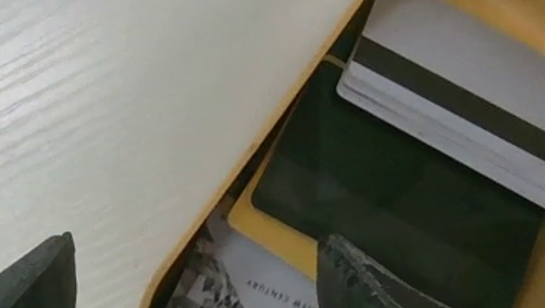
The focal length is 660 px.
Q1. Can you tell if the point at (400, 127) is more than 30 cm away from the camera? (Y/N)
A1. N.

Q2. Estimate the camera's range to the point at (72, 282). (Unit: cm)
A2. Approx. 13.9 cm.

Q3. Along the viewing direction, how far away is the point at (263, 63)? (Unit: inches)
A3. Approx. 9.3 in.

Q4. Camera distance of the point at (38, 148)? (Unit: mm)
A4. Approx. 221 mm.

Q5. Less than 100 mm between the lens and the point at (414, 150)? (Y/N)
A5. N.

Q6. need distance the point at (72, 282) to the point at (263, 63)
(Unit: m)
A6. Approx. 0.121 m.

